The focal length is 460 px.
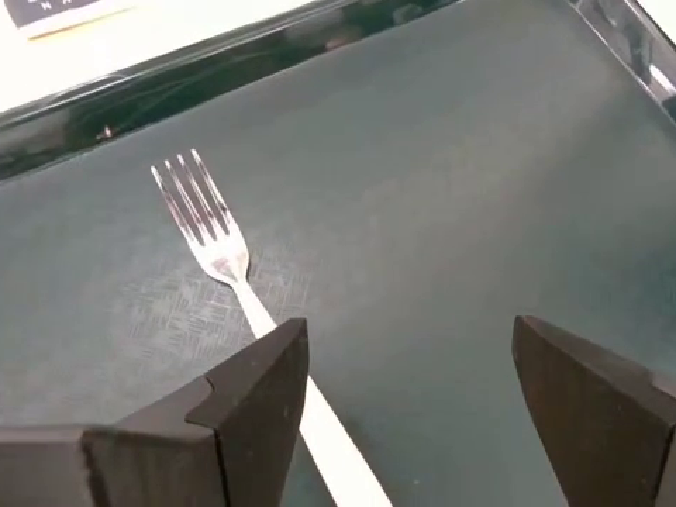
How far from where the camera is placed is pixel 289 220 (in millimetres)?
238

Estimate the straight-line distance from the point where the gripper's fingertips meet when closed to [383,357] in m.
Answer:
0.12

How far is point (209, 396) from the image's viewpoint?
0.07m

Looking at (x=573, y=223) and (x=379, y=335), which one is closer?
(x=379, y=335)

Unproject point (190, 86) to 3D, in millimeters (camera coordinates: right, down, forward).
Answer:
(-78, -89, 248)

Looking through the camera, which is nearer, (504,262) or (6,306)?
(6,306)

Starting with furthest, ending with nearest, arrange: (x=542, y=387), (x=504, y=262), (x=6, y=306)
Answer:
(x=504, y=262) → (x=6, y=306) → (x=542, y=387)

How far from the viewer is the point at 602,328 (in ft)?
0.78

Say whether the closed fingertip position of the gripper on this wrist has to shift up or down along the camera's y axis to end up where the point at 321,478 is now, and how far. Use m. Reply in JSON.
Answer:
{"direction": "down", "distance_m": 0.079}

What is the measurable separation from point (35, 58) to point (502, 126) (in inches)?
10.41

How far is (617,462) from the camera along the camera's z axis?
0.216 feet

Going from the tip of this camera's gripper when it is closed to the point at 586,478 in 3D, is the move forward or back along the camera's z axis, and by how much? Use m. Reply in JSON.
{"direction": "back", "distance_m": 0.034}

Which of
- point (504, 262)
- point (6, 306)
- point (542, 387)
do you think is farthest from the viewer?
point (504, 262)

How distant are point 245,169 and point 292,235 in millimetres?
44

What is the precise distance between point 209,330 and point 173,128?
110mm

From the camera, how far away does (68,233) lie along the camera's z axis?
0.23m

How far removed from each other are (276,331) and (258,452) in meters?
0.03

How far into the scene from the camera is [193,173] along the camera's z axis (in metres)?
0.24

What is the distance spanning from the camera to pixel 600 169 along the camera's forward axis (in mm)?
271

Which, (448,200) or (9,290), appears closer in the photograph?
(9,290)

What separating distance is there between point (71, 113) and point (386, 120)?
16.2 centimetres

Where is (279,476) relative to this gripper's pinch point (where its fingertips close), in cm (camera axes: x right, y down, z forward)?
(-2.8, 2.1, -2.4)

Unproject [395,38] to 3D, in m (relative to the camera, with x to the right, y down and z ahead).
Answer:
(0.036, -0.135, 0.286)

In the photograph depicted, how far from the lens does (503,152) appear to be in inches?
10.50

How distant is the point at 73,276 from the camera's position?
8.59 inches

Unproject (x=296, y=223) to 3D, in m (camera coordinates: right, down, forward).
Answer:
(-0.021, -0.016, 0.238)

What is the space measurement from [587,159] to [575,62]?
75mm
